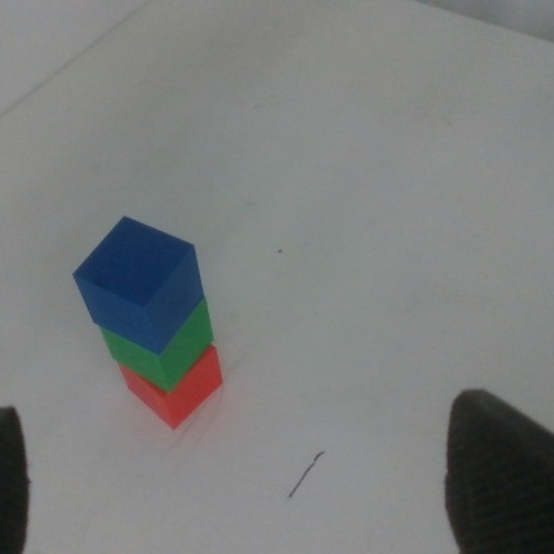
Tell me which way, left or right, the TCP should go for the blue cube near (137,279). Answer in JSON.
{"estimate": "left"}
how far is the green cube near (165,367) in front of gripper along the direction its pointing
Give it in millimetres. A rough figure will do. Answer in JSON.
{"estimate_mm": 276}
Sideways adjustment for the green cube near (165,367)? Give it in millimetres. A rough figure will do. Answer in JSON. Count right as positive.
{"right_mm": -36}
